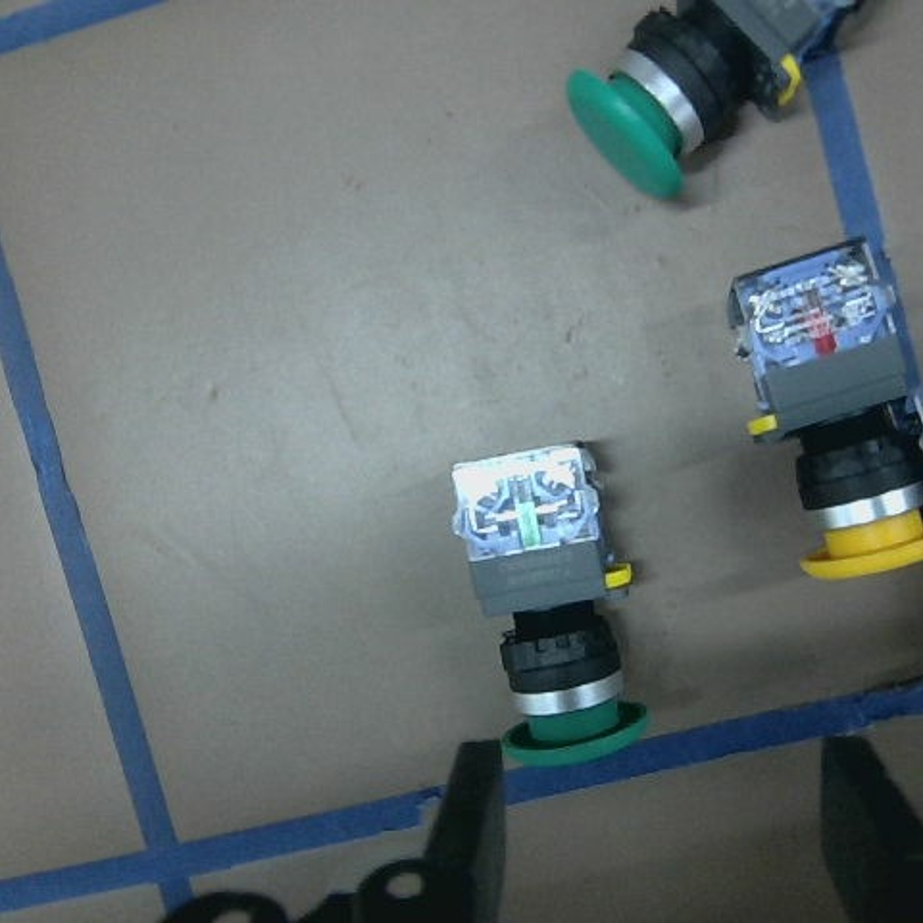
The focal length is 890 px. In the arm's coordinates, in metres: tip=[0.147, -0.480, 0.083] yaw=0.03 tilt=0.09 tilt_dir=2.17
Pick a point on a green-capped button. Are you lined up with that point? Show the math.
Green-capped button: pixel (625, 124)
Going straight down, the gripper lands at: (653, 658)
Error right in the image ≈ -0.005 m
Error up in the image ≈ 0.134 m
Image right, in the arm's axes = (cos(yaw), sin(yaw)) = (cos(0.03), sin(0.03)) = (1.000, 0.030)
Image up, in the arm's axes = (-sin(yaw), cos(yaw)) = (-0.030, 1.000)
Move = error right × image right + error up × image up = -0.005 × (1.000, 0.030) + 0.134 × (-0.030, 1.000) = (-0.009, 0.134) m
Goal = tip + move = (0.147, -0.480) + (-0.009, 0.134) = (0.138, -0.346) m
Distance to move = √((-0.009)² + 0.134²) = 0.134 m
Lined up (within 0.02 m)? 0.134 ≥ 0.02, so no
